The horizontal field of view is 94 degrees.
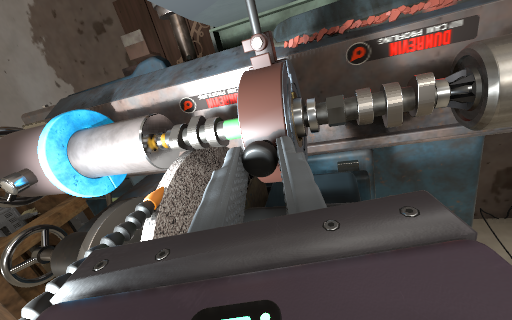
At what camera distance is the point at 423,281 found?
46mm

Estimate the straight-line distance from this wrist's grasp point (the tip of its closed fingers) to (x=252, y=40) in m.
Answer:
0.099

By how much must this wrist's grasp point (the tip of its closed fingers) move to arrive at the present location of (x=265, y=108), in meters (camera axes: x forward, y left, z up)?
(-0.003, -0.003, 0.036)

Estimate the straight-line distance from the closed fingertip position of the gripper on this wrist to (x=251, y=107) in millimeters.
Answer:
39

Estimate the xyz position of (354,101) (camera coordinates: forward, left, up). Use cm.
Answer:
(21.1, -8.7, 5.2)

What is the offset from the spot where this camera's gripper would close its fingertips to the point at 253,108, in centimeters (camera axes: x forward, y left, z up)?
(0.0, 0.6, 3.7)

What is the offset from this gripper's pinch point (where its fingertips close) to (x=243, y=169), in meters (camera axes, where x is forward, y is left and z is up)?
(-0.018, 0.013, -0.010)

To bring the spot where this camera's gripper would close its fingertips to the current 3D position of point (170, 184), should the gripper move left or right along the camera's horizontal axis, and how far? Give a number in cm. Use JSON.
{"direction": "left", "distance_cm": 9.3}

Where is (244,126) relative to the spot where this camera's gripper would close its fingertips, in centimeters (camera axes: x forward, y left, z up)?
(0.3, 1.4, 2.3)

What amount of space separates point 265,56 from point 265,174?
10.2cm

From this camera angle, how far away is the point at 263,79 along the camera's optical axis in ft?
0.627

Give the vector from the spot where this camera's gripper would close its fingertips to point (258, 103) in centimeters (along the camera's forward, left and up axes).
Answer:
(-0.1, 0.3, 4.1)

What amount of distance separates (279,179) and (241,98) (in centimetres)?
7.9

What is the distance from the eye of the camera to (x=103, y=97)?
0.389 m

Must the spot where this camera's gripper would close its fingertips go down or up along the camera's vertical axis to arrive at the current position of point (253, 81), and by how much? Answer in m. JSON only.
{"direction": "up", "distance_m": 0.061}

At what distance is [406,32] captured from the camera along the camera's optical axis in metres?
0.240

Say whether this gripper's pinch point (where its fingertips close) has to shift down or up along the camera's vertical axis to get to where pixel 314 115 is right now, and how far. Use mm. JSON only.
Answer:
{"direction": "up", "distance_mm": 37}

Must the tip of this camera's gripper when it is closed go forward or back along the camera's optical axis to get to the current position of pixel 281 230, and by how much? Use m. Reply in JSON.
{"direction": "back", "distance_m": 0.117}

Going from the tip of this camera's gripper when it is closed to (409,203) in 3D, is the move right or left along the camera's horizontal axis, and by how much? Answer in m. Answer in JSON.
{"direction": "right", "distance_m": 0.038}

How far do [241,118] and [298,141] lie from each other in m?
0.062
